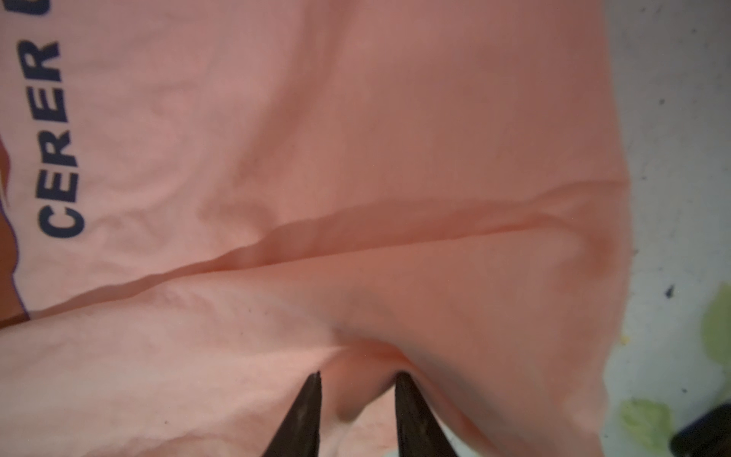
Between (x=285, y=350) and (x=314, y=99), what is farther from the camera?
(x=285, y=350)

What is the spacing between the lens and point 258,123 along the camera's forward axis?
0.10 metres

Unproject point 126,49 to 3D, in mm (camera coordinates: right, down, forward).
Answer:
(-81, -62, 89)

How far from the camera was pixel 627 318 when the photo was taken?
0.371 feet

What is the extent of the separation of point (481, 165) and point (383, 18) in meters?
0.06

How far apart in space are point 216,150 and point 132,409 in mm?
129

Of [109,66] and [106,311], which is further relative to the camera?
[106,311]

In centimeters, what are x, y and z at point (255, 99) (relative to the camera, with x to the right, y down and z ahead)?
(-3.8, -4.7, 9.3)

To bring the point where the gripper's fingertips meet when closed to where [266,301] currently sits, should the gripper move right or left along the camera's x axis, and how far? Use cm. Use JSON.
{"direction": "left", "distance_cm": 3.7}

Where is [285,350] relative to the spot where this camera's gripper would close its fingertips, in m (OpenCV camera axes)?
(-0.032, -0.004, 0.021)

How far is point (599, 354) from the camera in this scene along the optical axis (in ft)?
0.38

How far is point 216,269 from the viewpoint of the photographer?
0.357 ft

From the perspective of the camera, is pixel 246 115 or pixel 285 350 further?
pixel 285 350

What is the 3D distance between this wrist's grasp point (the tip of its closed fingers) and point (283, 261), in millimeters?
54

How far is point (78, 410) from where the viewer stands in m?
0.13

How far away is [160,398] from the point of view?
125 millimetres

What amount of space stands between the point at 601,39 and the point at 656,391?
0.15 m

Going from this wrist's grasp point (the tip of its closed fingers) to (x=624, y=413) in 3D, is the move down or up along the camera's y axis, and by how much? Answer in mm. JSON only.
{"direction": "down", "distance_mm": 29}

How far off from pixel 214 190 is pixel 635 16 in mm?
159

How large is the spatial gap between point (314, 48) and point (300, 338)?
106 millimetres

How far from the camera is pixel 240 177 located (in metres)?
0.10

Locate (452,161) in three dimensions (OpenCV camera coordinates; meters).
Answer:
(0.035, -0.028, 0.098)

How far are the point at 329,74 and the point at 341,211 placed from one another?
4.6 cm

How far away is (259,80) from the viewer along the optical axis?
0.299ft

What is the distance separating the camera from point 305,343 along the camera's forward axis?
11.4 cm
